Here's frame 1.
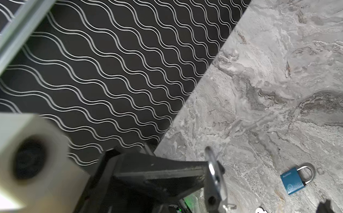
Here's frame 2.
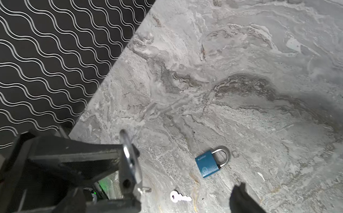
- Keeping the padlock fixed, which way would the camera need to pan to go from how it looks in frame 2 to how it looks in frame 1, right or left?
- Left.
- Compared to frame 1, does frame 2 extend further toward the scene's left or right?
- Right.
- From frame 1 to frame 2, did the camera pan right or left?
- Right.
